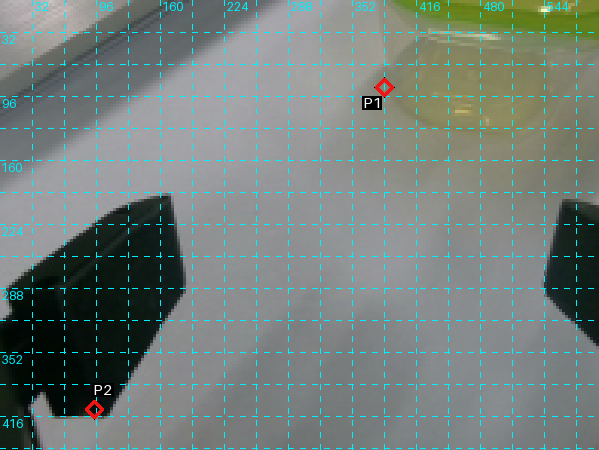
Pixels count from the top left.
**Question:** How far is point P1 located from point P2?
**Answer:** 16.6 cm

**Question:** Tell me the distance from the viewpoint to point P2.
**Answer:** 7.2 cm

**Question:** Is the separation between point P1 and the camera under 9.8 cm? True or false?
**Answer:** false

